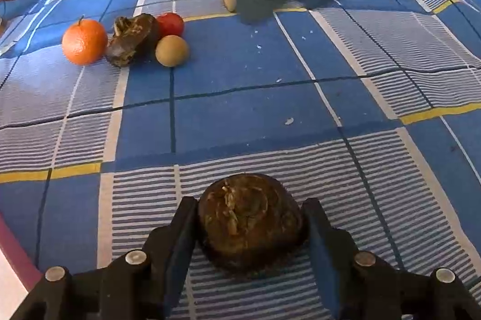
Question: To grasp the brown fruit at 250,222, what opening width is needed? Give it in millimetres.
Answer: I'd estimate 39 millimeters.

Question: What's nearer the camera in this picture, the brown fruit at 250,222 or the checked cloth at 342,88?
Answer: The brown fruit, it seems.

Question: please estimate depth for the kiwi at 172,50
Give it in millimetres.
Answer: That's 187 millimeters.

Question: From this vantage point, how far off is the tomato at 171,25? Give it in millimetres.
Answer: I'd estimate 205 millimeters.

